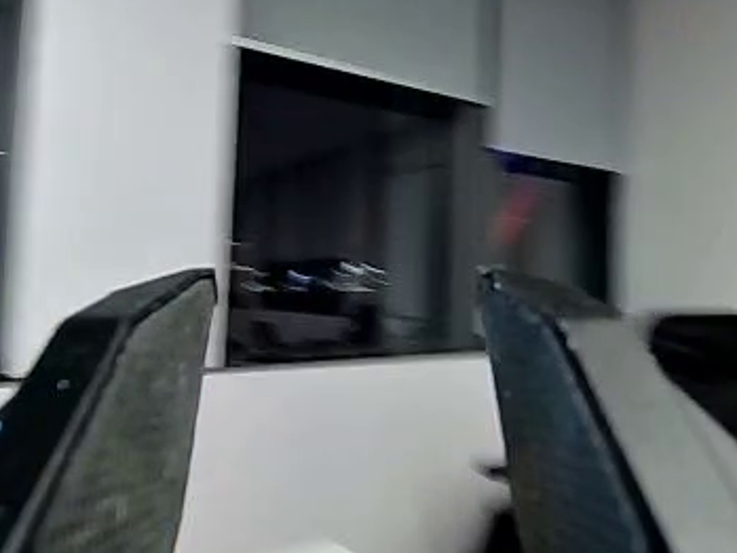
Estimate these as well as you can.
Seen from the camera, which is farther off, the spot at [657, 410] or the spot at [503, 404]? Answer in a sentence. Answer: The spot at [503, 404] is farther.
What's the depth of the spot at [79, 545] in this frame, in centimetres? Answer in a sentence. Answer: It's 6.2 cm away.
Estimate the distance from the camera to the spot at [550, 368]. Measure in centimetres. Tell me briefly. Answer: 7.0 cm from the camera.
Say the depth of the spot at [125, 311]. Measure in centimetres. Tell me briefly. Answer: 7.6 cm or so.
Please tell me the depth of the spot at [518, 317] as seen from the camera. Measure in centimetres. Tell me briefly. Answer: Roughly 7.9 cm.
